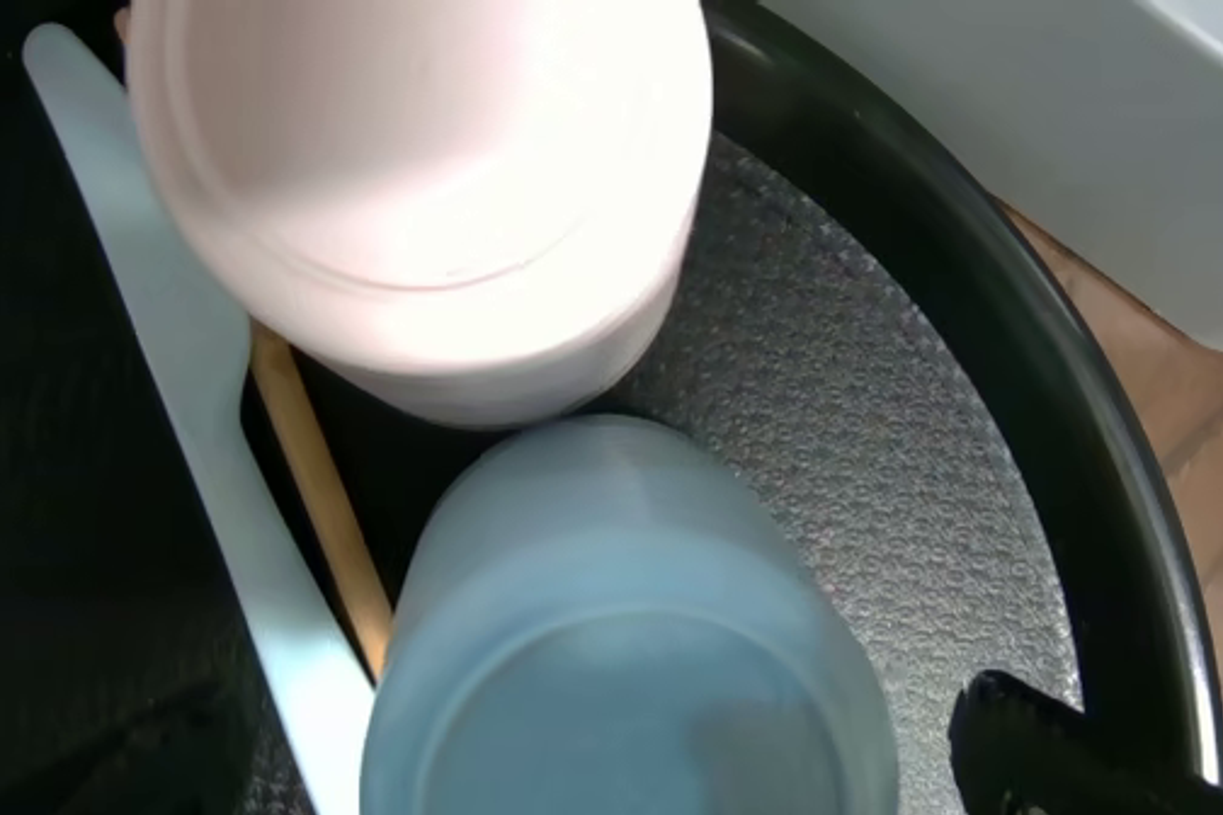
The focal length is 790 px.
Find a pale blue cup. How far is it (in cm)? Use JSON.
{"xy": [632, 726], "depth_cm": 7.7}
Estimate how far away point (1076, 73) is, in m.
0.124
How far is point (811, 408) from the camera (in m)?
0.162
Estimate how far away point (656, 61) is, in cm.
7.7
